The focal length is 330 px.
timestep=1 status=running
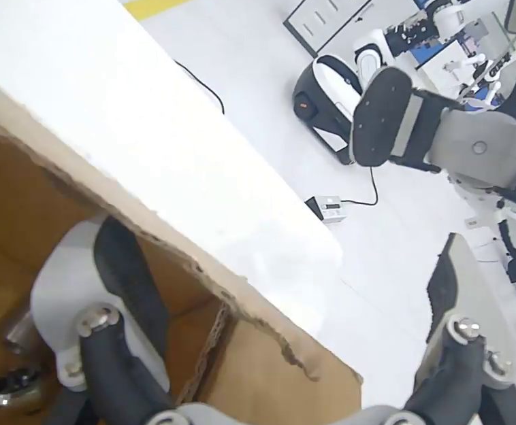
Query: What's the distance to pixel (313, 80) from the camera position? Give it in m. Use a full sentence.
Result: The z-distance from the camera to pixel (313, 80) is 1.899 m.
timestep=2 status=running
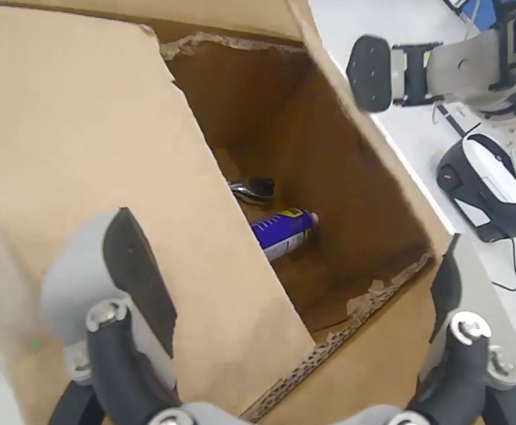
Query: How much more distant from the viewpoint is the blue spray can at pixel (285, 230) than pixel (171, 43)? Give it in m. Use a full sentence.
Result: The difference in camera distance, the blue spray can at pixel (285, 230) minus pixel (171, 43), is 0.090 m.
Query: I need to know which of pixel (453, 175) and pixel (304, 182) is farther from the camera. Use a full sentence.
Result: Of the pair pixel (453, 175) and pixel (304, 182), the one farther out is pixel (453, 175).
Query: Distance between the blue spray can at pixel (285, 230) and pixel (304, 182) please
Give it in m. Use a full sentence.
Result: Pixel (304, 182) lies at a distance from the blue spray can at pixel (285, 230) of about 0.079 m.
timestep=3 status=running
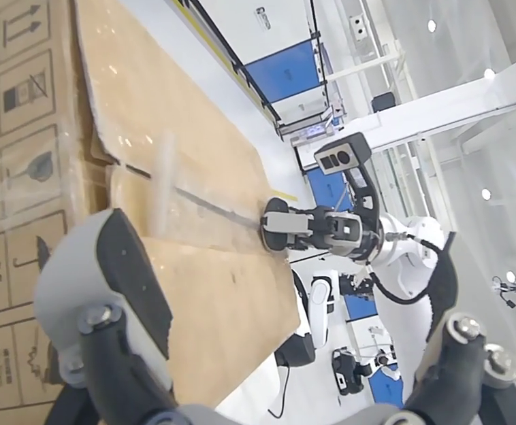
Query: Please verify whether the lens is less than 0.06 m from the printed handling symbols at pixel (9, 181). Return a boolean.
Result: false
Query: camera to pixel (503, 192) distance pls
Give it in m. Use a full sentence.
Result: The estimated depth of pixel (503, 192) from the camera is 5.673 m.
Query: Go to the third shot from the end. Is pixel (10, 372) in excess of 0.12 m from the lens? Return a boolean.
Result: true
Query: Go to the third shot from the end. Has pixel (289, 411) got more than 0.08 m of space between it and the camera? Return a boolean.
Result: true
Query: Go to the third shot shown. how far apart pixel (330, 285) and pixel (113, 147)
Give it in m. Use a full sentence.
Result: Measured in 3D, the distance from pixel (330, 285) to pixel (113, 147) is 2.284 m.
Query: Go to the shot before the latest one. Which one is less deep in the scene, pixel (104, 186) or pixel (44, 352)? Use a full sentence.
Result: Depth-wise, of pixel (104, 186) and pixel (44, 352), the nearer is pixel (44, 352).
